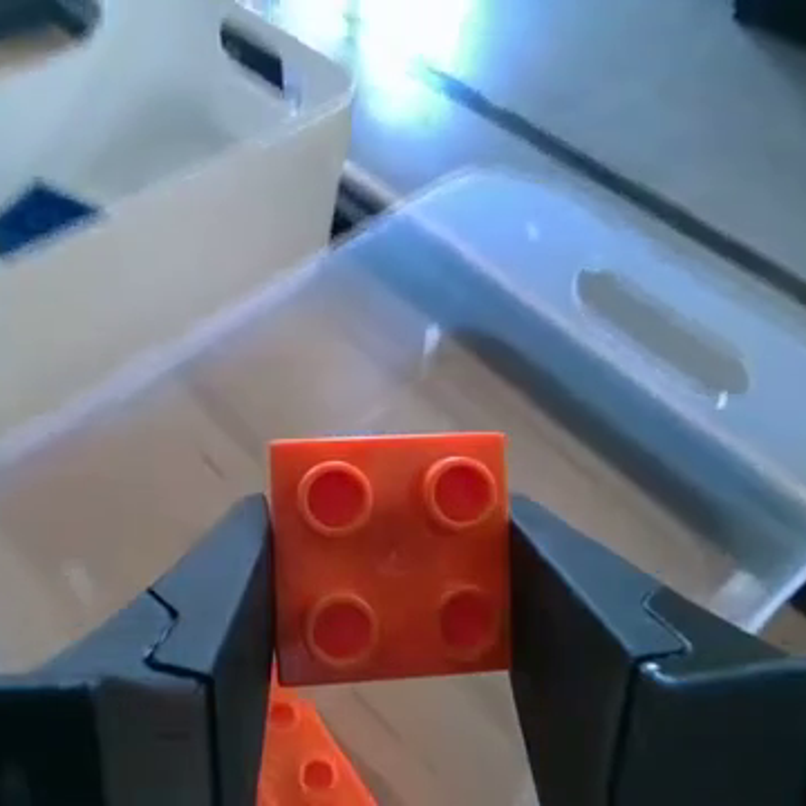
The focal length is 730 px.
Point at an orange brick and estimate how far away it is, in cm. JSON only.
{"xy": [310, 757], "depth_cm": 17.5}
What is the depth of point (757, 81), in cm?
207.1
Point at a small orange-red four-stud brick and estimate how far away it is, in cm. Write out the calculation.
Pixel: (390, 558)
Edge pixels: (386, 435), (396, 678)
Size in pixels = √((396 − 386)² + (678 − 435)²) = 243 px
Real size ≈ 3.1 cm
Depth = focal length × real size ÷ size in pixels = 730 × 3.1 ÷ 243 = 9.3 cm
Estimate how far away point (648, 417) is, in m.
0.244
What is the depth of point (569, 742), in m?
0.074
